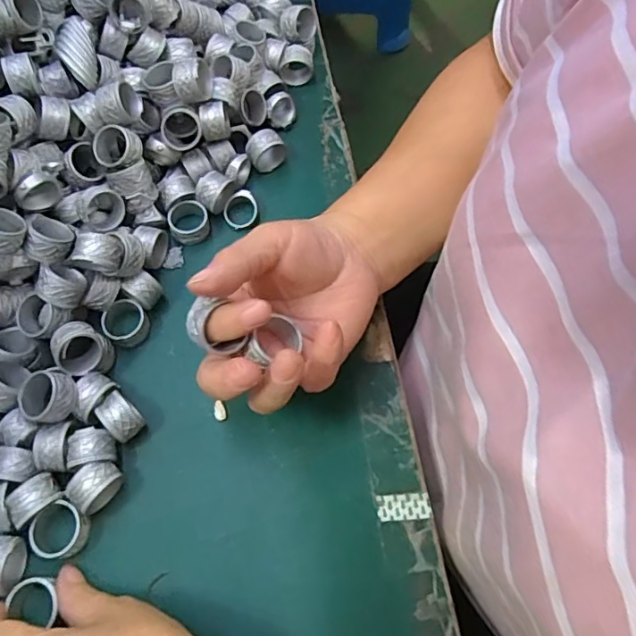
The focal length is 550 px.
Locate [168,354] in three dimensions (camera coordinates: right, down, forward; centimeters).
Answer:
(-9.7, 2.2, 35.0)

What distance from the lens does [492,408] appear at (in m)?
0.255

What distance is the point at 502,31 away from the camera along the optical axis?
294 millimetres

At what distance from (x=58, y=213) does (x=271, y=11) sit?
23.7 cm

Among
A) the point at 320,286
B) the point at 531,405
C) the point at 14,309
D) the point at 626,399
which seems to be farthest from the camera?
the point at 14,309

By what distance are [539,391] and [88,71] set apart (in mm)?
316

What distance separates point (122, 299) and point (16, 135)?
0.122 meters

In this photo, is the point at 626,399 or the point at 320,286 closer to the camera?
the point at 626,399

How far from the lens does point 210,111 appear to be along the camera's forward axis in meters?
0.358

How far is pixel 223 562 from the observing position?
0.308 m

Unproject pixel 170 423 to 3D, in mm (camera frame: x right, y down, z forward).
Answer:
(-89, 62, 332)

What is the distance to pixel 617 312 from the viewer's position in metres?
0.207

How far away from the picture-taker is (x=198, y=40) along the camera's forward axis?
390 mm

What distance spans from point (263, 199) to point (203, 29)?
0.138 metres

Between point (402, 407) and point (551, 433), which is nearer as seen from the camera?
point (551, 433)

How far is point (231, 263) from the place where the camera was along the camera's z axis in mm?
249

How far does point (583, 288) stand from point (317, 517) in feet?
0.610

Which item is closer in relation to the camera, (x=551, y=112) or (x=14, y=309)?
(x=551, y=112)

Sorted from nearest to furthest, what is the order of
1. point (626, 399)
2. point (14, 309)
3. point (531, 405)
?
1. point (626, 399)
2. point (531, 405)
3. point (14, 309)

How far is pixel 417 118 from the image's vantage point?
1.138ft

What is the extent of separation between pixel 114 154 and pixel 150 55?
0.072 metres

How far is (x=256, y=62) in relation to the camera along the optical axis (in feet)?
1.278

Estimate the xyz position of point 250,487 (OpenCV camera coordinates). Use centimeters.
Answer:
(-3.9, 9.4, 32.3)
